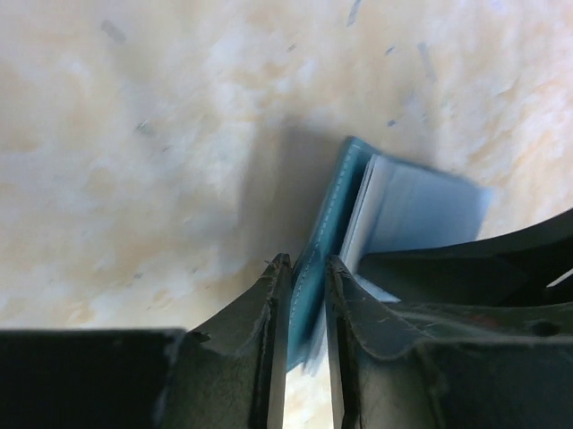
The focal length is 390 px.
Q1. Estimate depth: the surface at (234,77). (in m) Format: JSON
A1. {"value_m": 0.149}

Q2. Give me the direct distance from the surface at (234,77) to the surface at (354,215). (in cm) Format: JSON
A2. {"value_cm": 8.1}

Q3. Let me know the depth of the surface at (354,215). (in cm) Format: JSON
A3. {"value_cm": 18.1}

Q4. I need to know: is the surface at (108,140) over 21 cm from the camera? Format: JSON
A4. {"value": false}

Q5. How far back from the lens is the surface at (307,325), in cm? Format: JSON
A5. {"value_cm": 17.5}

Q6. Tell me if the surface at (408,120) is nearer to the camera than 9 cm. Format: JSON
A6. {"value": false}

